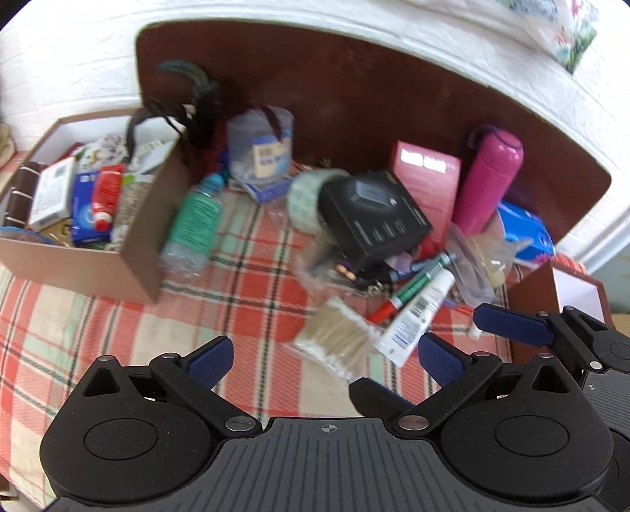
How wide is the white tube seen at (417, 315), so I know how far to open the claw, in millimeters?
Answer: 42 mm
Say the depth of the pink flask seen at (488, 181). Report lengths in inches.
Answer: 14.3 in
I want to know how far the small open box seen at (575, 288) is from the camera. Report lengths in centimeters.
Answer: 37.0 cm
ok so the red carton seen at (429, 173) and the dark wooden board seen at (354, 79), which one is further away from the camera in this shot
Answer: The red carton
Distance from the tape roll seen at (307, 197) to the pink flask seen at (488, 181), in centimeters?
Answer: 25.8 cm
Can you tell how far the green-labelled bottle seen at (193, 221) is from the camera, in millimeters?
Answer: 320 mm
